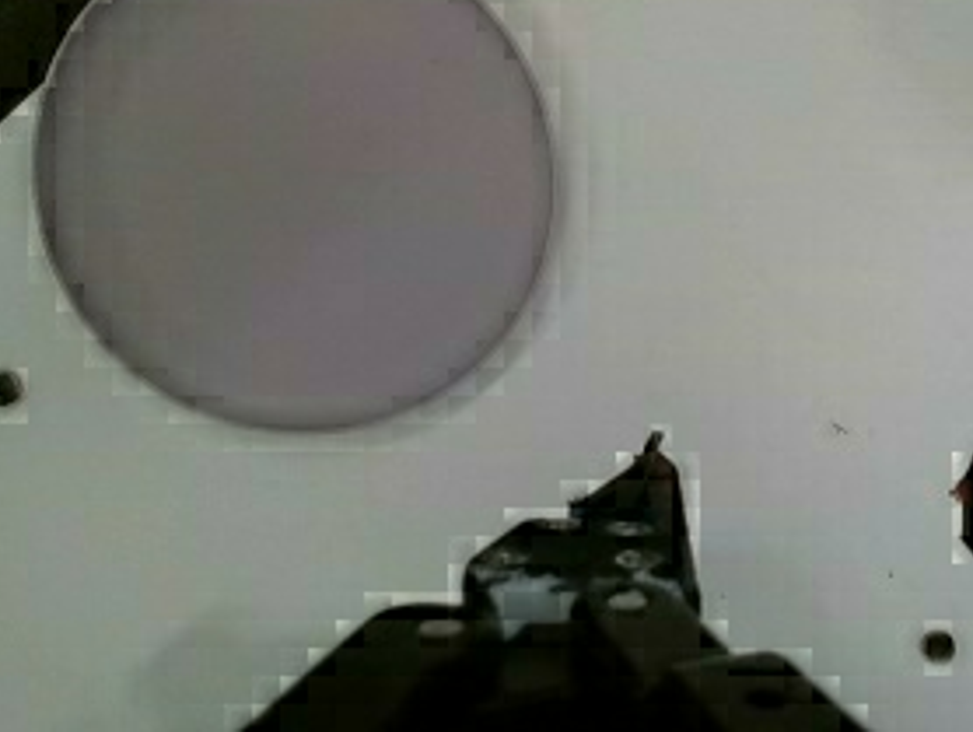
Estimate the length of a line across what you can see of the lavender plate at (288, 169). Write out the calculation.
True size ≈ 22.8 cm
Edges: (36, 171), (551, 171)
Size in pixels = 551 - 36 = 515 px
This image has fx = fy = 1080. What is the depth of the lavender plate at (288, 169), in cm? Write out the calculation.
Distance from the camera = focal length × true size / size in pixels = 1080 × 22.8 / 515 = 47.8 cm
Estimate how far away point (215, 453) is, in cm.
52.2
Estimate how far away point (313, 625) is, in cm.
52.5
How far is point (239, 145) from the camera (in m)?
0.479
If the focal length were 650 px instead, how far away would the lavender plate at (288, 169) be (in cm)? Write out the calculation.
Distance from the camera = focal length × true size / size in pixels = 650 × 22.8 / 515 = 28.8 cm
